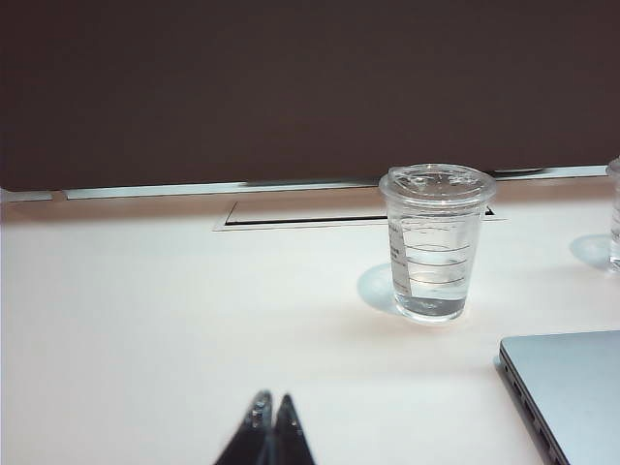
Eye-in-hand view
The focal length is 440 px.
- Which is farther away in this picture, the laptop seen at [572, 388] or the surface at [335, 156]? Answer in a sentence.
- The surface at [335, 156] is further away.
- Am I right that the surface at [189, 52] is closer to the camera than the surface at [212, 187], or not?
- yes
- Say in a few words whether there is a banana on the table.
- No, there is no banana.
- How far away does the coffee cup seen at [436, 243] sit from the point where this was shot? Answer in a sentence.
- It's 35.9 cm away.
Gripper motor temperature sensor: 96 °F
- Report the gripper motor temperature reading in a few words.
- 96 °F
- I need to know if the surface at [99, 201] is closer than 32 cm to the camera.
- no
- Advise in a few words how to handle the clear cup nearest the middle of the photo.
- Grip gently and keep it upright.
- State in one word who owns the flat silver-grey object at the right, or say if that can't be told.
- Unknown
